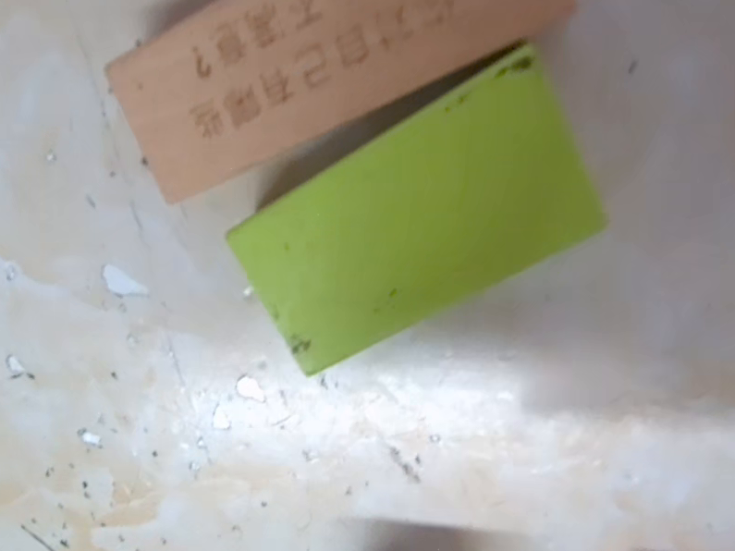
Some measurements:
1. Give me the width of the short green block at (465, 193), please. [centimetres]
3.0 centimetres
2. Estimate the physical length of the short green block at (465, 193) from the picture. [centimetres]
6.1 centimetres
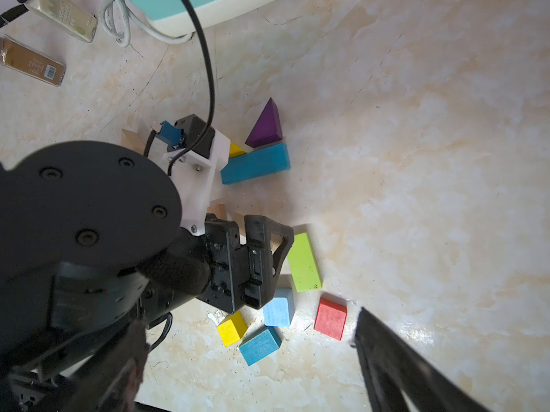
3. Give me the width of the yellow cube at (233, 327), please. [centimetres]
3.4 centimetres
